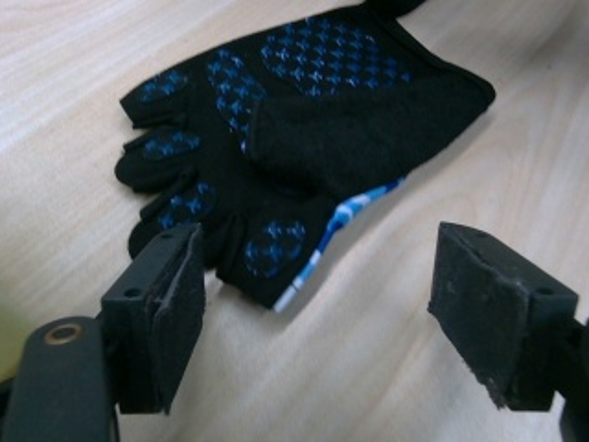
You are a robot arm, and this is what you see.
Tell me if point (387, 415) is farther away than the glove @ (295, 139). No
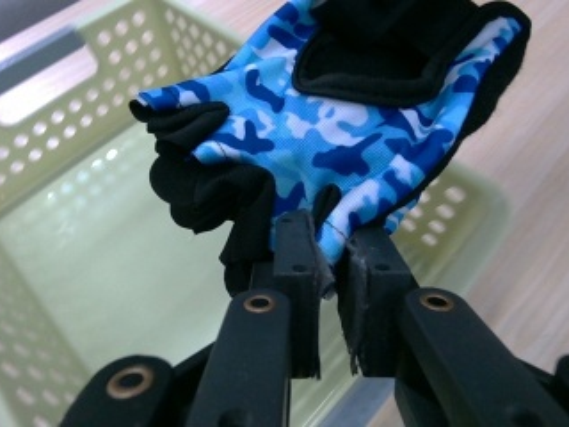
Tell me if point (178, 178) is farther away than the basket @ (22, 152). No
